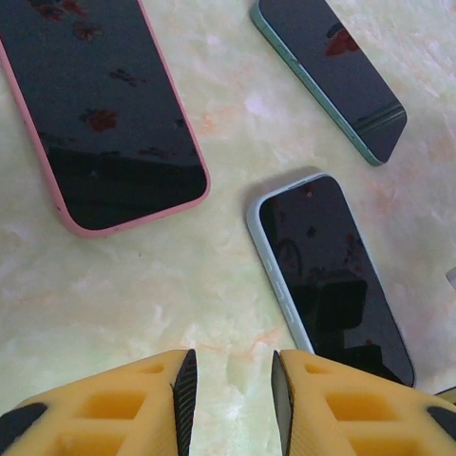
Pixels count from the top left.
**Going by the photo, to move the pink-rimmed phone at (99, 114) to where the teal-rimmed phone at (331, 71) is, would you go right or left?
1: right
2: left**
1

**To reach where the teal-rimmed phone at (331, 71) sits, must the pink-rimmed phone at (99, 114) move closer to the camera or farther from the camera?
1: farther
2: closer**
1

